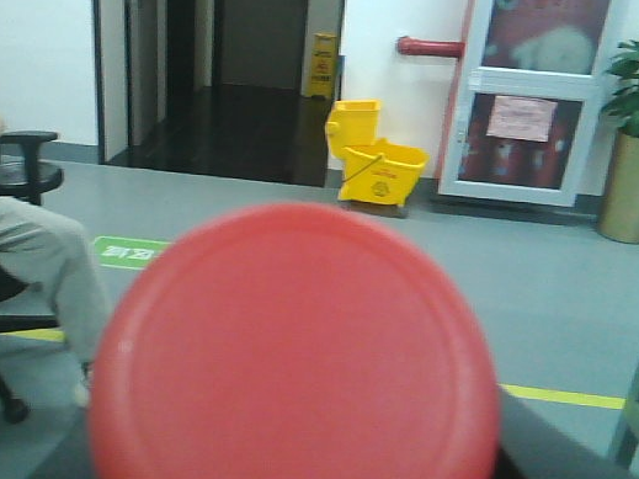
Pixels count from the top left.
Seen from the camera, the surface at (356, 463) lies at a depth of 0.067 m.
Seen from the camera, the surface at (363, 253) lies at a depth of 0.081 m.
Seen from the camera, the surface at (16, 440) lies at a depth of 1.541 m.
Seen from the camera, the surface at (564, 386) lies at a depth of 1.995 m.
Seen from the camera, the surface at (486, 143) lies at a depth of 3.106 m.
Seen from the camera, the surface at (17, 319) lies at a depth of 1.815 m.
